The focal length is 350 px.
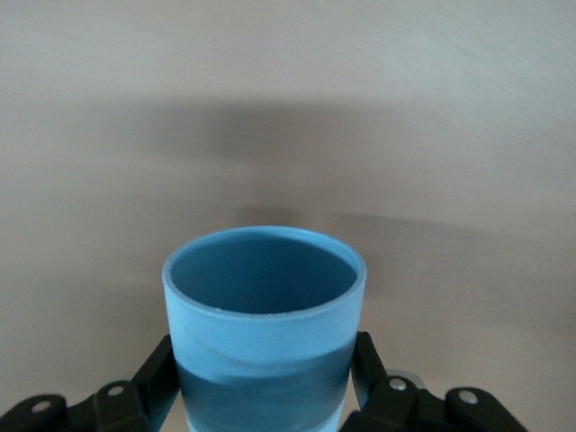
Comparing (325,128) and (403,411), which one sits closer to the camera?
(403,411)

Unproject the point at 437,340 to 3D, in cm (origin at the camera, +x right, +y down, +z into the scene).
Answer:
(9.5, 7.9, 22.3)

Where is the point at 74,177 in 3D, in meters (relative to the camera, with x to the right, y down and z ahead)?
(-0.142, -0.026, 0.228)

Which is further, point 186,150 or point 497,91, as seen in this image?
point 186,150

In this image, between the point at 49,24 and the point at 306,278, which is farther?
the point at 49,24

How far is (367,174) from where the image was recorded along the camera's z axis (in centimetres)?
19.5

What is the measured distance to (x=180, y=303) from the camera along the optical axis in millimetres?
111

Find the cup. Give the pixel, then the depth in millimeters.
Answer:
(265, 324), 104 millimeters

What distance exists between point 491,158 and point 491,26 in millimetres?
63

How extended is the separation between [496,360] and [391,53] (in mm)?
197

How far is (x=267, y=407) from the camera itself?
11.6 cm

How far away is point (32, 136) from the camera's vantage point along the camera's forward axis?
0.729 ft

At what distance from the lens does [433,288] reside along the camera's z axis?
0.694 feet

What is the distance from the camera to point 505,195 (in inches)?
7.33

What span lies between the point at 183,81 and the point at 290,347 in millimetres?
158

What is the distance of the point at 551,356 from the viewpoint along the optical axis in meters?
0.213

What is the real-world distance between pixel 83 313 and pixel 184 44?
0.213m

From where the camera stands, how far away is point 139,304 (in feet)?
0.837
